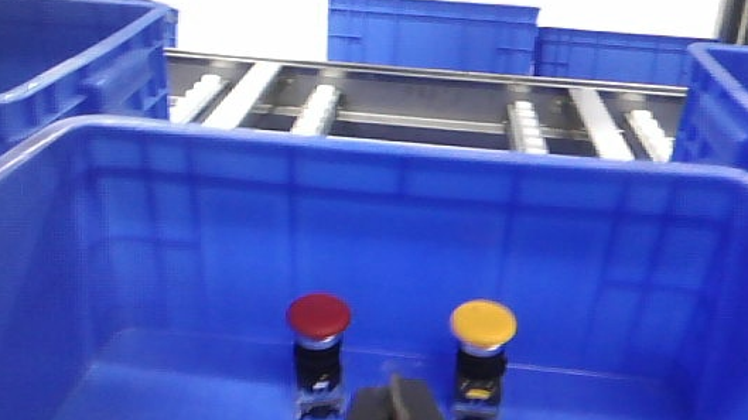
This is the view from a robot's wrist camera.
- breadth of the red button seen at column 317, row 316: 1.5 inches
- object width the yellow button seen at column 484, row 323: 1.5 inches
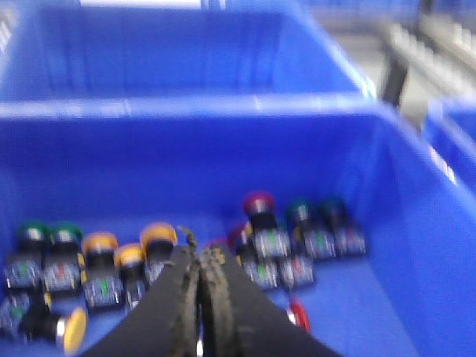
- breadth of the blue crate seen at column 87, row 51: 5.6 inches
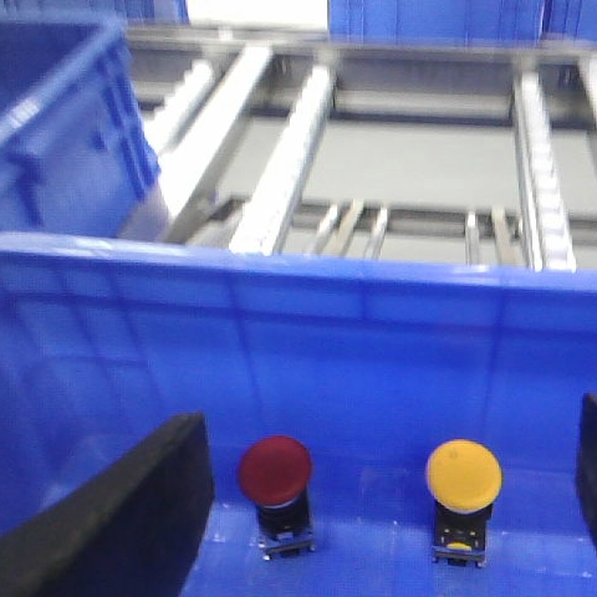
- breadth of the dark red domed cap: 1.5 inches
